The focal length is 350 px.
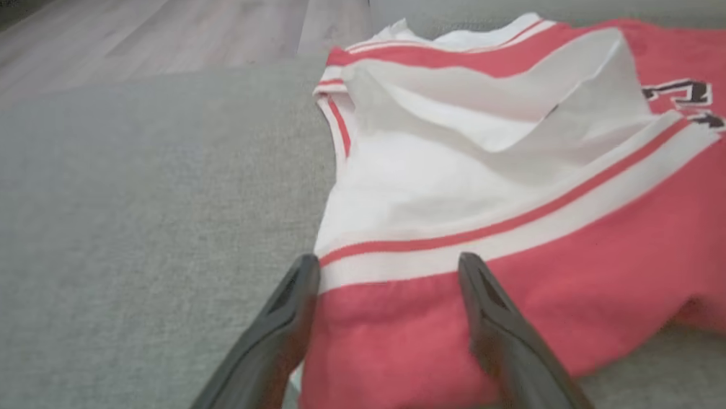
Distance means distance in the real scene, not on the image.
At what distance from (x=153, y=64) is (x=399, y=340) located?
4.868 feet

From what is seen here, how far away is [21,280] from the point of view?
0.133 meters

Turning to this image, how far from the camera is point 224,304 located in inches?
4.53

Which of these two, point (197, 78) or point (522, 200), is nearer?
point (522, 200)

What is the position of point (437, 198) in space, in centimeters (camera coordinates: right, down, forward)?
(2.6, -0.2, 12.2)

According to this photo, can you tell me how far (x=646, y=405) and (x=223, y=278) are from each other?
132 mm

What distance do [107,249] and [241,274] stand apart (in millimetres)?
60

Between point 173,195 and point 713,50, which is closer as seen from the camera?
point 173,195

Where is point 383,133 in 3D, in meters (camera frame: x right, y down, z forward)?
(0.009, -0.031, 0.156)

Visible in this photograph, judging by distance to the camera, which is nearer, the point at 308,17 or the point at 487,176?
the point at 487,176

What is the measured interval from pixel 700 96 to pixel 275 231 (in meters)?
0.225

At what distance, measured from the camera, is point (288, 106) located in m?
0.211

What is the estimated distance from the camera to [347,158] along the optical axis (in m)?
0.156

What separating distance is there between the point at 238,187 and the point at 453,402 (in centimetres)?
12.1

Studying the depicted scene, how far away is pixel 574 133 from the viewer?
0.402 ft

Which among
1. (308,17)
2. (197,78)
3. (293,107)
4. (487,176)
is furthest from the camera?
(308,17)

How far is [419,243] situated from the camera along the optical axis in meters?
0.111

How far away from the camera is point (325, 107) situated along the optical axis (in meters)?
0.198

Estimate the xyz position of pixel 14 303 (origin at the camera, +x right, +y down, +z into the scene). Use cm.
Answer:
(-12.5, 3.5, 12.5)

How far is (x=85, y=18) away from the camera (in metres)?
1.759

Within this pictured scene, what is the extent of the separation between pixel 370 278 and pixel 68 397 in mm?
93

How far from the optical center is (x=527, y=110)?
0.137 metres

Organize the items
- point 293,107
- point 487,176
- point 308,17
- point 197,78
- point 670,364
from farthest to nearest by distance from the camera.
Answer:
point 308,17, point 197,78, point 293,107, point 487,176, point 670,364
